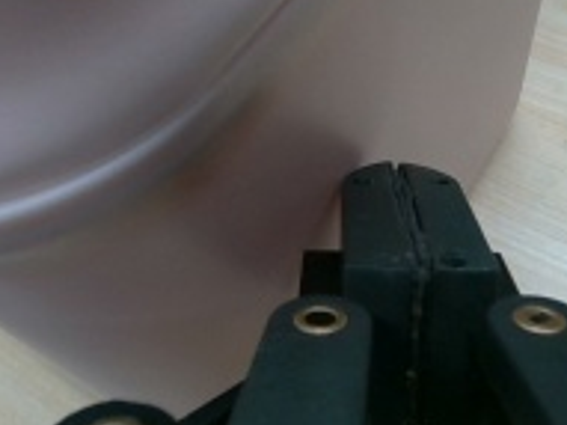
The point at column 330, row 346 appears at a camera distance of 6.8 centimeters.
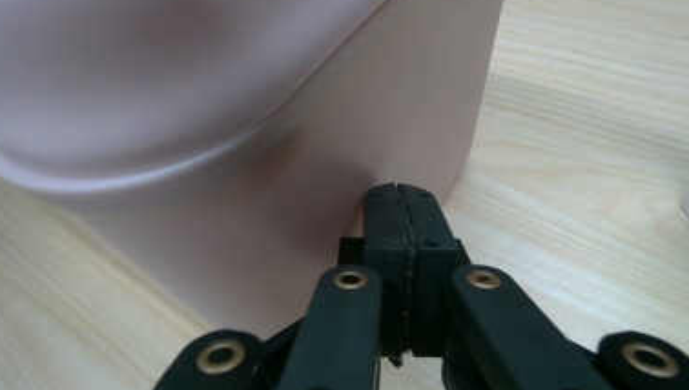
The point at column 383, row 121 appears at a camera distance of 9.3 centimeters.
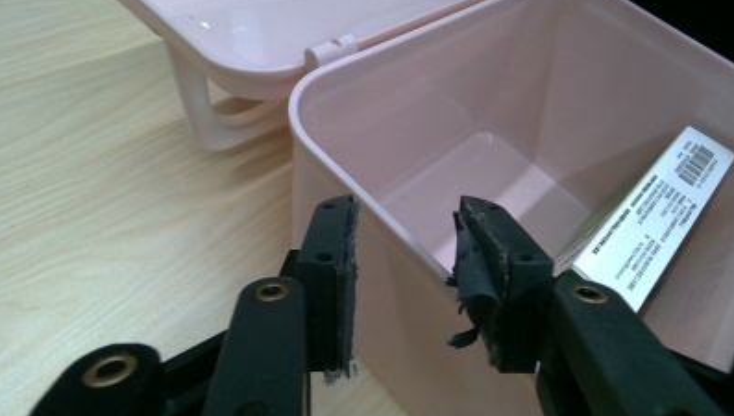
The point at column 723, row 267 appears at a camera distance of 16.2 centimeters.
